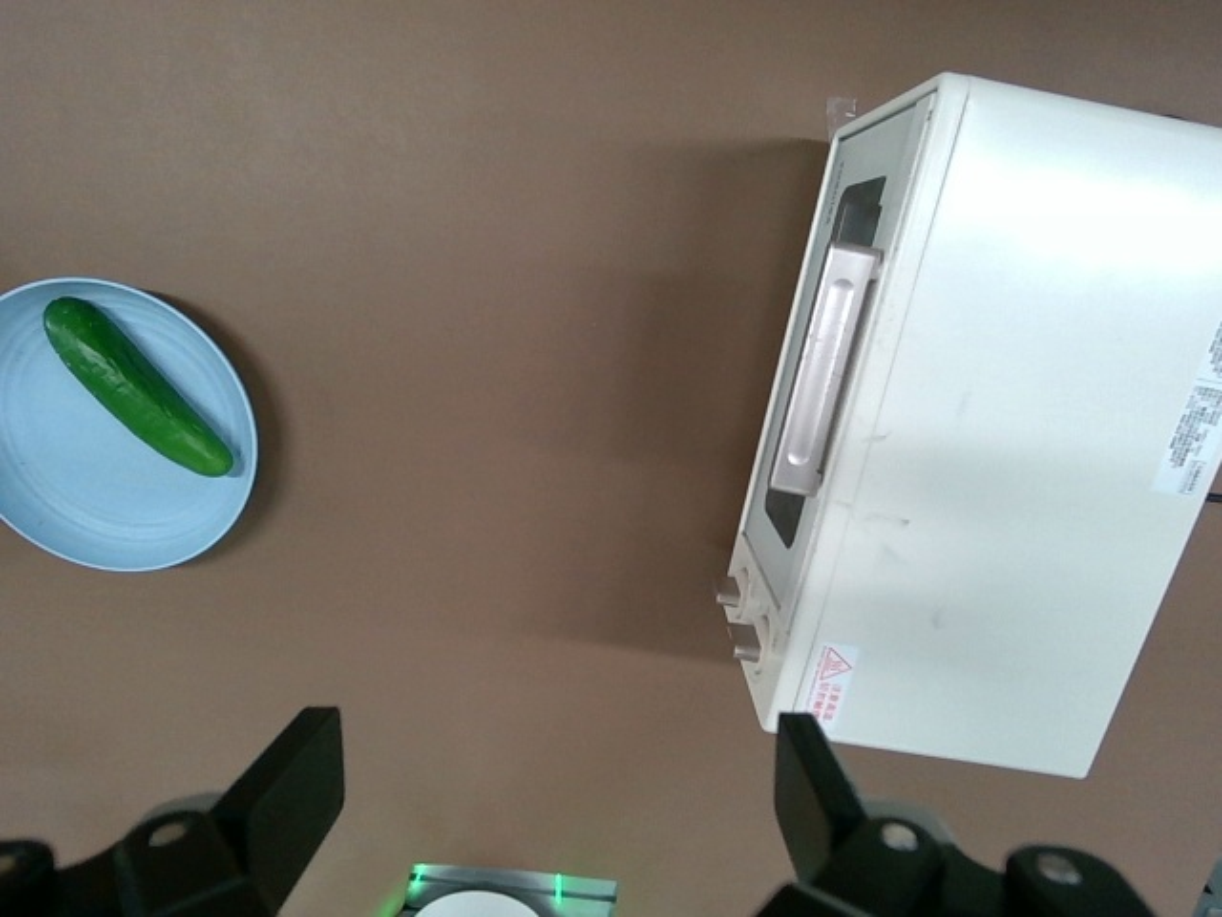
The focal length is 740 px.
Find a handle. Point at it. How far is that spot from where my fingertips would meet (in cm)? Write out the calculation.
Where the fingertips would meet: at (573, 712), depth ≈ 15.5 cm
Handle: at (850, 266), depth ≈ 37.1 cm
Ahead = object depth - fingertip depth = 37.1 - 15.5 = 21.6 cm
Right of the fingertips ≈ 12.6 cm
Down from the fingertips ≈ -15.1 cm
Total distance = √(ahead² + right² + down²) = √(21.6² + 12.6² + (-15.1)²) = 29.2 cm
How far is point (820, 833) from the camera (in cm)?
10.7
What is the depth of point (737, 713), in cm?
66.1
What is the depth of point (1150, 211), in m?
0.35
